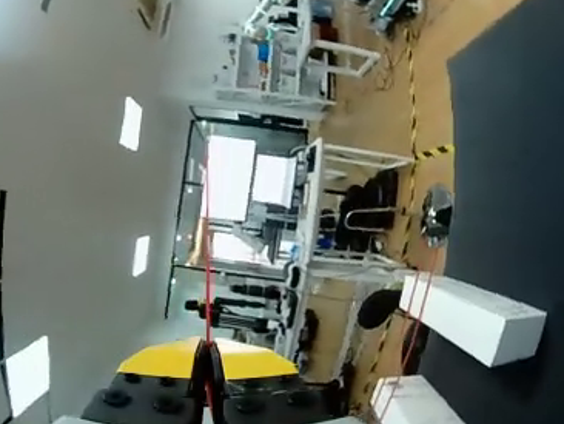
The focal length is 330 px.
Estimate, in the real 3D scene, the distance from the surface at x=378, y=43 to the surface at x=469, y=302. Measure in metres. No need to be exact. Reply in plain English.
approx 3.1 m

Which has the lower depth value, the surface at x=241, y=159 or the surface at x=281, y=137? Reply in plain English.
The surface at x=241, y=159 is closer to the camera.

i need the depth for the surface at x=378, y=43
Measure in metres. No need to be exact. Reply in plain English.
It's 2.8 m away.

